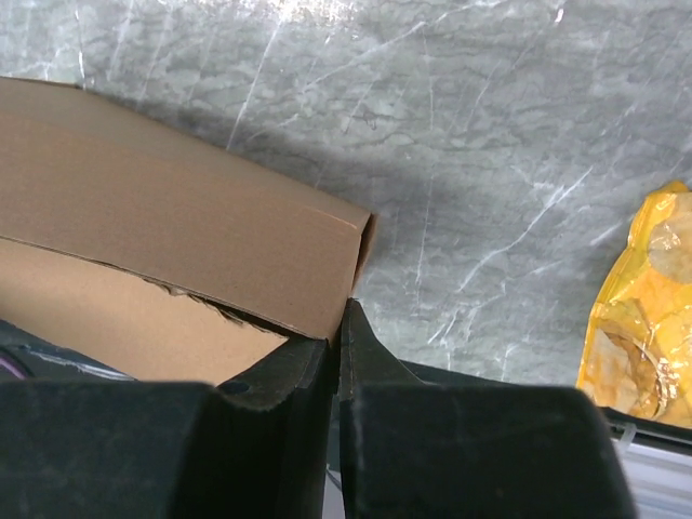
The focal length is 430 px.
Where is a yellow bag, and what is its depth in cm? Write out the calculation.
Position in the image: (635, 372)
Edge pixels: (634, 220), (634, 415)
Apparent span = 415 - 220 = 195 px
Physical span ≈ 14.0 cm
Distance = focal length · physical span / apparent span = 430 · 14.0 / 195 = 30.9 cm
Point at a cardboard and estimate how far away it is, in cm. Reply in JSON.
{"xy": [121, 205], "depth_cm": 15.0}
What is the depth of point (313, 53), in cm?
29.6
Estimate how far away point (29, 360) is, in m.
0.466
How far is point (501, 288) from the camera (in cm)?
33.9
